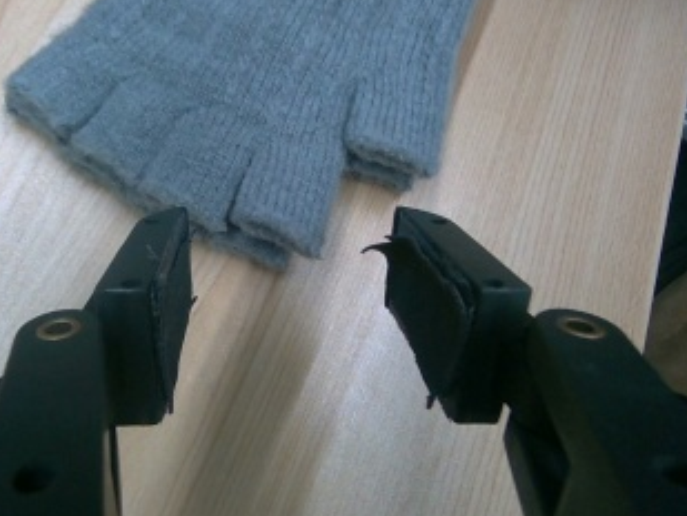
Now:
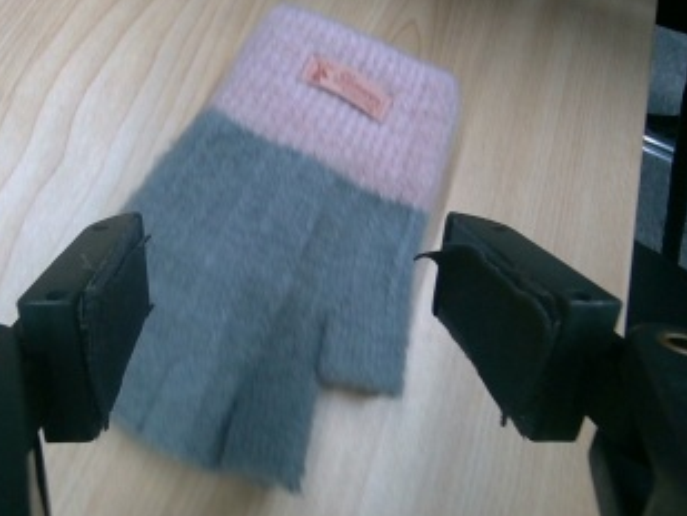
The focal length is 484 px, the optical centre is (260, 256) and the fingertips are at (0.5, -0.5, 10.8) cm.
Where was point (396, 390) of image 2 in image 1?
[432, 170]
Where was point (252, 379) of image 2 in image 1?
[269, 134]
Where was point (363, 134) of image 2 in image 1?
out of view
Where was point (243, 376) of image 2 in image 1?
[259, 130]
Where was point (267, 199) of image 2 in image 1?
out of view
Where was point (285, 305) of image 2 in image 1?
[310, 62]
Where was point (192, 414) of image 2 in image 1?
[202, 165]
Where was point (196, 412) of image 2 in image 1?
[208, 165]
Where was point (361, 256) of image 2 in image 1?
[397, 30]
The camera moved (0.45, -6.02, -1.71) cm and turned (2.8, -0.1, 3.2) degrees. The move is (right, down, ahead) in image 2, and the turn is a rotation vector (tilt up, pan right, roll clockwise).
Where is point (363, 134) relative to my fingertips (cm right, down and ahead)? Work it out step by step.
Match in image 1: out of view, so can't triangulate
Depth by eye ≈ 16.2 cm
Right of the camera = (x - centre x) · depth / focal length = (363 - 260) · 16.2 / 484 = 3.4 cm
Down from the camera = (y - centre y) · depth / focal length = (134 - 256) · 16.2 / 484 = -4.1 cm
Offset = (right, down, depth) - fingertips = (3.4, -4.1, 16.2) - (0.5, -0.5, 10.8) = (2.9, -3.6, 5.4) cm
Between the fingers? no
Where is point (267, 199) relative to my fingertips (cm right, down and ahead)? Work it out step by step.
Match in image 1: out of view, so can't triangulate
Depth by eye ≈ 16.0 cm
Right of the camera = (x - centre x) · depth / focal length = (267 - 260) · 16.0 / 484 = 0.2 cm
Down from the camera = (y - centre y) · depth / focal length = (199 - 256) · 16.0 / 484 = -1.9 cm
Offset = (right, down, depth) - fingertips = (0.2, -1.9, 16.0) - (0.5, -0.5, 10.8) = (-0.3, -1.4, 5.2) cm
Between the fingers? no
